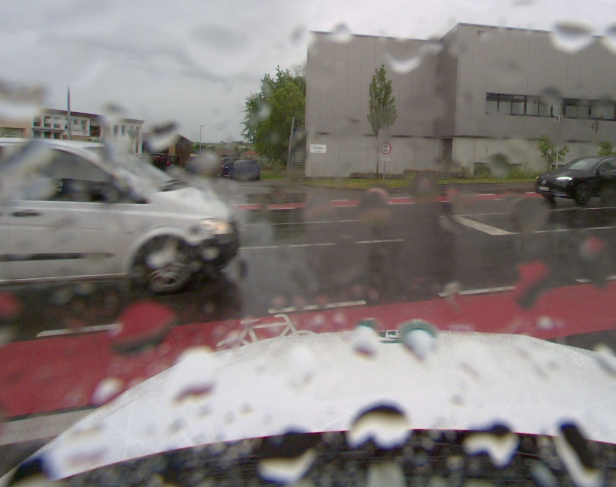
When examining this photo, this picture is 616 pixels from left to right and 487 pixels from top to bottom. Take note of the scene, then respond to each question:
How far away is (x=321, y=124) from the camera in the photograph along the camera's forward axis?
31.9 metres

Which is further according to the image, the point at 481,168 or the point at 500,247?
the point at 481,168

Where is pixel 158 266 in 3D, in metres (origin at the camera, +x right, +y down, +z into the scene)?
(-1.69, 0.21, 5.68)

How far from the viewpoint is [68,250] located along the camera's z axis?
18.0ft

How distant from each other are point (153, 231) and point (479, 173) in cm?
2463

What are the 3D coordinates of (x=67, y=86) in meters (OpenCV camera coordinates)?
(-11.02, -7.43, 21.89)

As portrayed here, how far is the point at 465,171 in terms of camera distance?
27.2 m

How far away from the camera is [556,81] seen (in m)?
25.9

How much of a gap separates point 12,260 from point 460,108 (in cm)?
2644

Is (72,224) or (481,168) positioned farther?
(481,168)

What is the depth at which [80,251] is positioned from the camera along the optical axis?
18.0ft

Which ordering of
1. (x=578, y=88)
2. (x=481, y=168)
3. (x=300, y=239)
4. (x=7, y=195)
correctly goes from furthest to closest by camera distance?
1. (x=481, y=168)
2. (x=578, y=88)
3. (x=300, y=239)
4. (x=7, y=195)

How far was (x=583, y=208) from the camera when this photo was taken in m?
11.6

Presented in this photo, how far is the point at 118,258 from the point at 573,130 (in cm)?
3037

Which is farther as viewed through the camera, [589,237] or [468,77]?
[468,77]

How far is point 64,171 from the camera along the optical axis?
543cm

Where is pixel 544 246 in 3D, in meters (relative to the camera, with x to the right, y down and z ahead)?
(4.26, 0.11, 7.24)

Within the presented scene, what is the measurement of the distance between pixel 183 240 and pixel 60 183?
152 cm

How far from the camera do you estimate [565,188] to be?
13.4 meters

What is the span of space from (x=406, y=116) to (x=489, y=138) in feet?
23.2

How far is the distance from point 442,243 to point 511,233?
5.93 ft

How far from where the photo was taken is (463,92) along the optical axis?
26260 millimetres

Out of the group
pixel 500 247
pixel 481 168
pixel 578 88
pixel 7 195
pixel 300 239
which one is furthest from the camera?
pixel 481 168
